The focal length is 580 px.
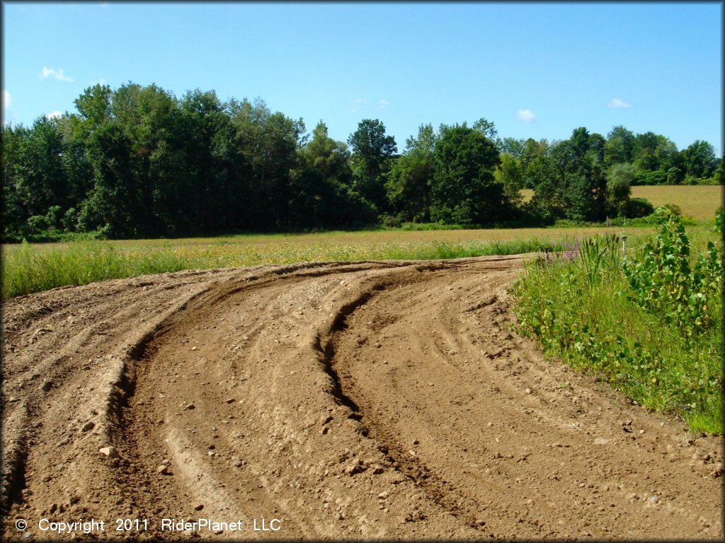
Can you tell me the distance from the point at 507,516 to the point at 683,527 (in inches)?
40.0

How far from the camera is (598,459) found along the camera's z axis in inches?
167

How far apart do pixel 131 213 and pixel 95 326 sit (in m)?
39.9

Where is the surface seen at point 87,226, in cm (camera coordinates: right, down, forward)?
(-2059, -336, 4362)

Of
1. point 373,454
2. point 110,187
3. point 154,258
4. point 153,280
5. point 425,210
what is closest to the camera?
point 373,454

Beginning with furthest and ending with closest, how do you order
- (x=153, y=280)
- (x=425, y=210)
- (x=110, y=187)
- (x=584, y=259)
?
(x=425, y=210) → (x=110, y=187) → (x=153, y=280) → (x=584, y=259)

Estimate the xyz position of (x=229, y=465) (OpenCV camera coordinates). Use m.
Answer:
(-1.02, 1.49, 4.48)

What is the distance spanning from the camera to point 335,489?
4027mm

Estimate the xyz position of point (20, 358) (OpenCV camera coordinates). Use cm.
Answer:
(-389, 99, 662)

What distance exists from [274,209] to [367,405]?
159 feet

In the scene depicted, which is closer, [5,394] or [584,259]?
[5,394]

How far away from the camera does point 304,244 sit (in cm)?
2769

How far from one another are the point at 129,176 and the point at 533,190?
3399 centimetres

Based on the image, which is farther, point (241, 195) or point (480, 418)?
point (241, 195)

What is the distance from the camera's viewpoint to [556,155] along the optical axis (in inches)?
1293

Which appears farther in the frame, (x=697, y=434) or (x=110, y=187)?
(x=110, y=187)

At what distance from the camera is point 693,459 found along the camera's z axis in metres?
4.11

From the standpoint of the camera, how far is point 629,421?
4.71 metres

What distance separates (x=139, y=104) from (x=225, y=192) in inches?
376

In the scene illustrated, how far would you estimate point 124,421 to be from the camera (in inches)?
203

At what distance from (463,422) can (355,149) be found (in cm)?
6250

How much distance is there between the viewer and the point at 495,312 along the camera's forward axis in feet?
25.1

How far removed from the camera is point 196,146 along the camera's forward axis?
4812cm
